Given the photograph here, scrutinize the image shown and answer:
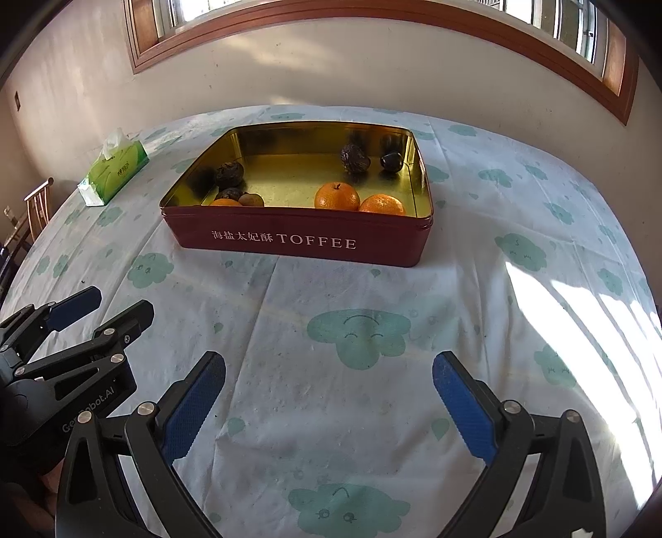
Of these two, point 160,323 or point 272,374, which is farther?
point 160,323

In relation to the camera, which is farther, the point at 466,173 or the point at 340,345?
the point at 466,173

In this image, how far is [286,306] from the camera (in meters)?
0.185

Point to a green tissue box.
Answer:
(113,171)

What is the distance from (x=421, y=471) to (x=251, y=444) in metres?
0.106

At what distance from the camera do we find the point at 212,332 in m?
0.173

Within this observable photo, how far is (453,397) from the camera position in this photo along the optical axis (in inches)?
3.33

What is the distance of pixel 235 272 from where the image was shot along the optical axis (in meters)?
0.204

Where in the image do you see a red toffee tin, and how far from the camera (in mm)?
[306, 242], 195 mm

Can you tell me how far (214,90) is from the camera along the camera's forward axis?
53.9 centimetres

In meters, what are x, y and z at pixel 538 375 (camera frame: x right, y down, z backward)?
(0.164, 0.074, -0.139)

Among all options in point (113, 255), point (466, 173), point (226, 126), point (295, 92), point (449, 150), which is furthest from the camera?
point (295, 92)

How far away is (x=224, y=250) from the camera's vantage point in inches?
8.61

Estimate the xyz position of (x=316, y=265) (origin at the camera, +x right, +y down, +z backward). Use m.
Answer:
(-0.010, -0.013, -0.205)

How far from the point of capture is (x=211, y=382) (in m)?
0.090

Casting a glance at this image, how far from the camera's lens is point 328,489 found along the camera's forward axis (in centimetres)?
11.2

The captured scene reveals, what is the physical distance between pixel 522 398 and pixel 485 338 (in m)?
0.058

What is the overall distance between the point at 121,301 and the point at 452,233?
1.087 feet

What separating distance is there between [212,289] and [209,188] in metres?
0.151
